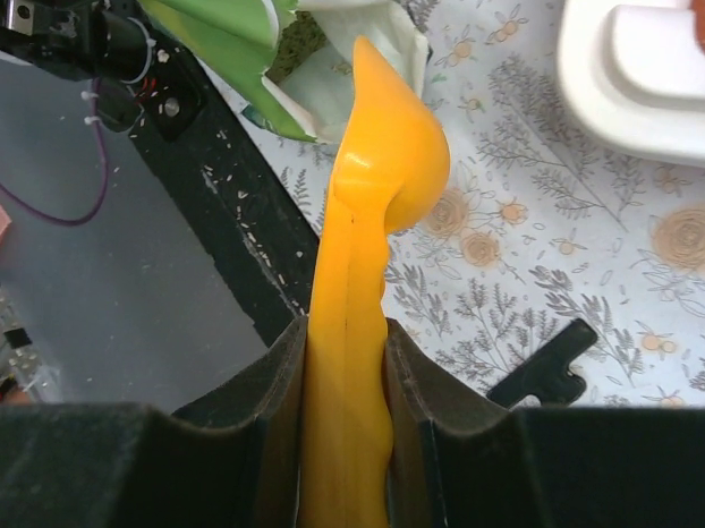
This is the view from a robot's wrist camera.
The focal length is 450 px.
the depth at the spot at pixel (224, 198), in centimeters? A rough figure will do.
Roughly 47 cm.
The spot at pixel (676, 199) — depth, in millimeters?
Roughly 302 mm.
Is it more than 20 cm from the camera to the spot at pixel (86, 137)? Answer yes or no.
Yes.
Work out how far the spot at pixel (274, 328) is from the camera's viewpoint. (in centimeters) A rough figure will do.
Roughly 46 cm.
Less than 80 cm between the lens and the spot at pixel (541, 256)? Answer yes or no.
Yes.
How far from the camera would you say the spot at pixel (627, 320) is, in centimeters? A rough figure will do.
Roughly 32 cm.
